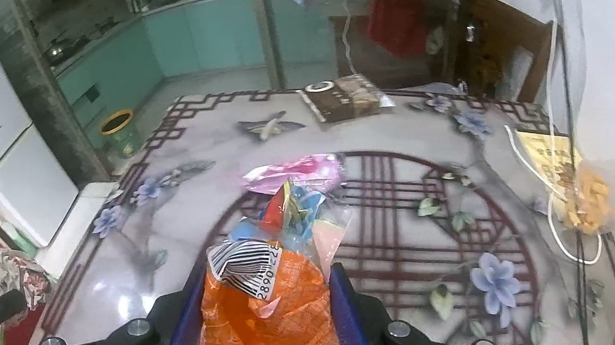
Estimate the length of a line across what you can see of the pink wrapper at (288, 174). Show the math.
Physical size ≈ 12.9 cm
Edge pixels: (243, 176), (341, 172)
Apparent size = √((341 - 243)² + (176 - 172)²) = 98 px
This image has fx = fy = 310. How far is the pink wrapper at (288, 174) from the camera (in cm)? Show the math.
Depth = focal length × physical size / apparent size = 310 × 12.9 / 98 = 40.8 cm
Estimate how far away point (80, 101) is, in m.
1.751
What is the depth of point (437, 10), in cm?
78.5
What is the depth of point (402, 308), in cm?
28.9
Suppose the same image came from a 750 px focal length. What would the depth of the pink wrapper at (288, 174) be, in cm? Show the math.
Depth = focal length × physical size / apparent size = 750 × 12.9 / 98 = 98.7 cm
